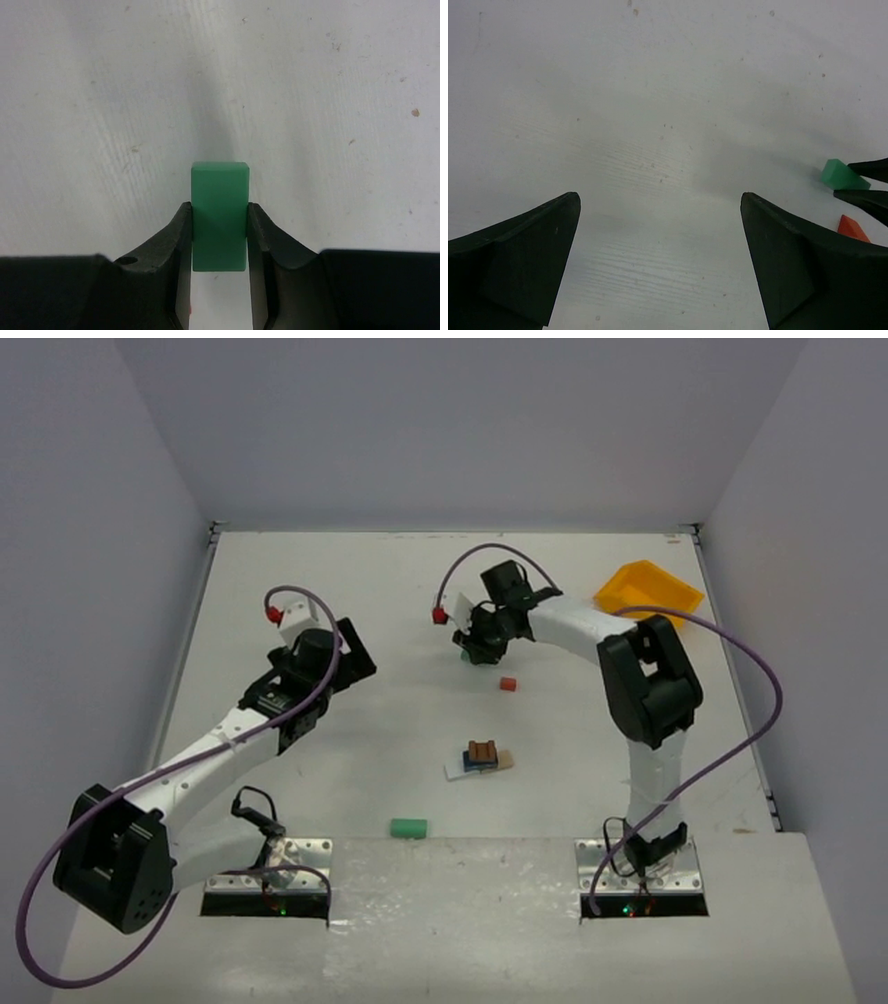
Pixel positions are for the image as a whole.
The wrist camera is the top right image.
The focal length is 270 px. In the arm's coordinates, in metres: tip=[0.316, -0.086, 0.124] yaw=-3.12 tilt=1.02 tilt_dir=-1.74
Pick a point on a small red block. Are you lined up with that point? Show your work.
Small red block: at (853, 228)
Going straight down, the gripper lands at: (624, 210)
Error right in the image ~ 0.296 m
Error up in the image ~ -0.024 m
Image right, in the arm's axes = (cos(yaw), sin(yaw)) = (cos(-3.12), sin(-3.12)) = (-1.000, -0.022)
Image up, in the arm's axes = (-sin(yaw), cos(yaw)) = (0.022, -1.000)
Move = error right * image right + error up * image up = 0.296 * (-1.000, -0.022) + (-0.024) * (0.022, -1.000) = (-0.297, 0.017) m
Goal = tip + move = (0.316, -0.086) + (-0.297, 0.017) = (0.019, -0.069) m
Length of the move = sqrt((-0.297)**2 + 0.017**2) = 0.297 m
Lined up (within 0.02 m)? 0.297 >= 0.02, so no
